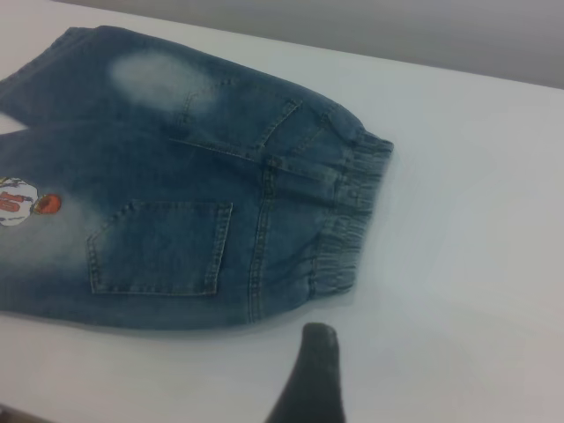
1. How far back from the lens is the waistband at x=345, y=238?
52.9 cm
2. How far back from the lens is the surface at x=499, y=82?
71.4 cm
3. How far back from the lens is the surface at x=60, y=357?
47.5 cm
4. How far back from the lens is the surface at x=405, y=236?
55.3 cm
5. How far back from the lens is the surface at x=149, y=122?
64.2 cm
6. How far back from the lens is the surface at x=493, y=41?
76.2 cm
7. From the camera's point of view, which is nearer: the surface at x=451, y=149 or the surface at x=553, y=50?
the surface at x=451, y=149
